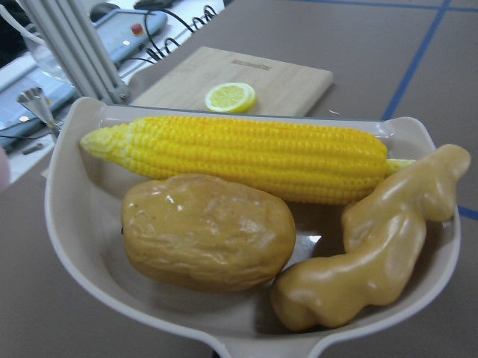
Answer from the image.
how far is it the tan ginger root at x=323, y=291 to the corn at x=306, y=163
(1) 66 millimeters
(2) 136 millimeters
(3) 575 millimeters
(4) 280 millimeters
(1) 66 millimeters
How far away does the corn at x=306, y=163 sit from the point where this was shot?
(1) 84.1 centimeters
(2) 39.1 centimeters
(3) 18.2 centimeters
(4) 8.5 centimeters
(3) 18.2 centimeters
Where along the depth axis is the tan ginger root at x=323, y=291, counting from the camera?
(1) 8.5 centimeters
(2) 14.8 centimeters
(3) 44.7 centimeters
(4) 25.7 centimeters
(2) 14.8 centimeters
